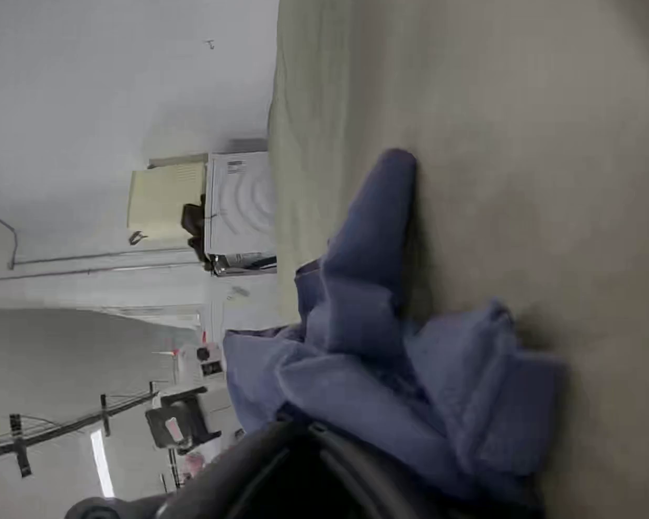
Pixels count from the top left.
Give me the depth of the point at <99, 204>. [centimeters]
179.1

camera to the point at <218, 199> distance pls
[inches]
51.9

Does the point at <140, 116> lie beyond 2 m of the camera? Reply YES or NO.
NO

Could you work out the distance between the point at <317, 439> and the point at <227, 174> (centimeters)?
145.2

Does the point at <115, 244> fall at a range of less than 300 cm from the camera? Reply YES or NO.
YES

